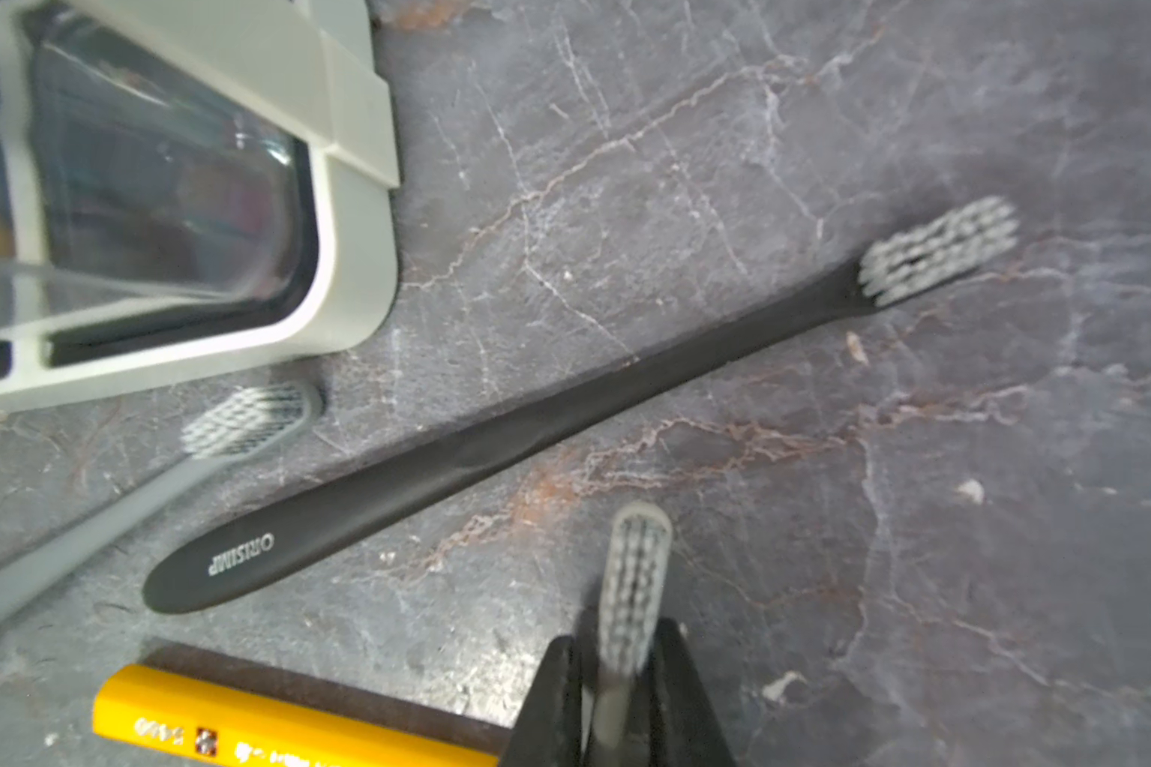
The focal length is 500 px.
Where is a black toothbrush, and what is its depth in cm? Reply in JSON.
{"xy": [307, 526], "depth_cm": 11.0}
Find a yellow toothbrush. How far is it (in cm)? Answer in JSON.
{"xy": [162, 711], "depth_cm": 11.3}
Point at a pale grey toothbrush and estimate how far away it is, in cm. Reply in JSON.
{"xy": [262, 414], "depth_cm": 10.1}
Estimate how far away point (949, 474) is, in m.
0.090
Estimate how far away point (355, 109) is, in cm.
9.8
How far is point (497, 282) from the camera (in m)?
0.107
